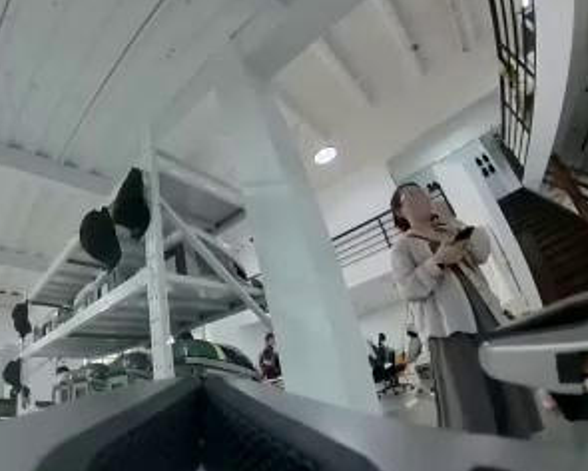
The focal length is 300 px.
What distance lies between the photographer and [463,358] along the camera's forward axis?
4.023 ft

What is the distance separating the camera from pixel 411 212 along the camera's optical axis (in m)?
1.536

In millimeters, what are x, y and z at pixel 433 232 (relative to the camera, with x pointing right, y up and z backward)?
(671, 13, -1477)

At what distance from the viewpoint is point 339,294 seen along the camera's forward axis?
1.075 meters

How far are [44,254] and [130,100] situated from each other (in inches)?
98.18

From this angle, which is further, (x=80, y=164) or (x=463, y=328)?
(x=80, y=164)

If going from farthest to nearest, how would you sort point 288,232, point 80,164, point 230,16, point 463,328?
point 80,164
point 230,16
point 463,328
point 288,232

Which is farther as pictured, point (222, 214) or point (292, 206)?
point (222, 214)

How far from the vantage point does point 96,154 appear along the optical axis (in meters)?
1.916

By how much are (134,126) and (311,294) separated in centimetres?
174.7

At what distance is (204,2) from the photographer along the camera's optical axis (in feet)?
4.387

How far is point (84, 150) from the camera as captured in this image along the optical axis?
6.006 feet

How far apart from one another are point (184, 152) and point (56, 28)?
1321 mm

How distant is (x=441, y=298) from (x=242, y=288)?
89.3 centimetres

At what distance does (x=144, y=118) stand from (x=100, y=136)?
36.8 cm

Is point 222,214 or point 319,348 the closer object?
point 319,348

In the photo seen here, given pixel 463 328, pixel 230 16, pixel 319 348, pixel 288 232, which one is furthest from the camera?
pixel 230 16

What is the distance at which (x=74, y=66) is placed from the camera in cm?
128.7

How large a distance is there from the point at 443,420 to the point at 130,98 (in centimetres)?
243.6

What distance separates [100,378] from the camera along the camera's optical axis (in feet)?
3.358

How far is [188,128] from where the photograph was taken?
2.068m

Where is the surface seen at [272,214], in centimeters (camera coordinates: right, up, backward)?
(-8.0, 7.9, -114.1)

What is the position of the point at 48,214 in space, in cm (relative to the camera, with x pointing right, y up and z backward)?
(-232.2, 21.0, -224.2)
